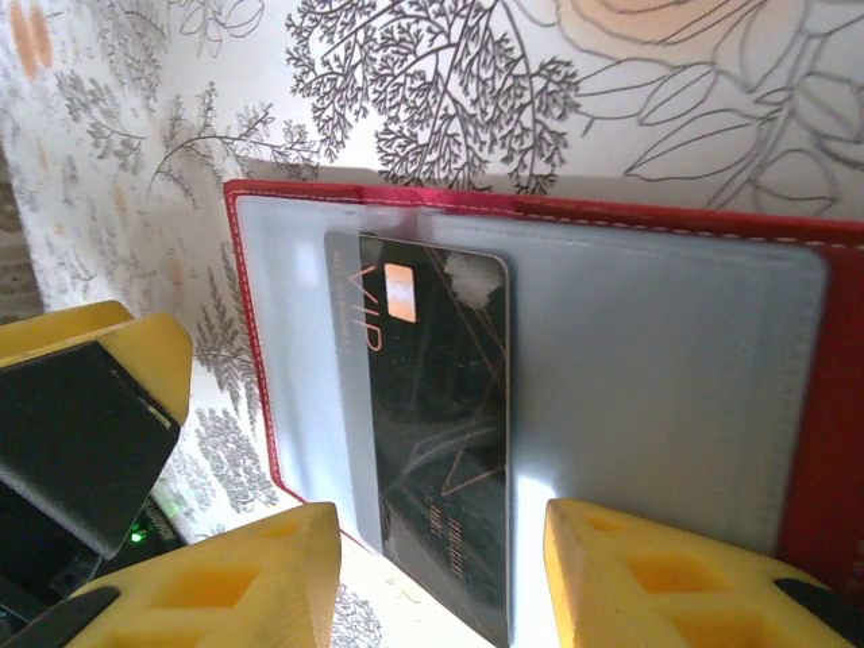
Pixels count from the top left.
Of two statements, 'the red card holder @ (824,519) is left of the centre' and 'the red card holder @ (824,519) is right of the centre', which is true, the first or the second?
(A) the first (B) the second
(B)
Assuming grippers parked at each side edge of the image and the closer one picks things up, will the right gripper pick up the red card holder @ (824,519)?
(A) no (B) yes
(B)
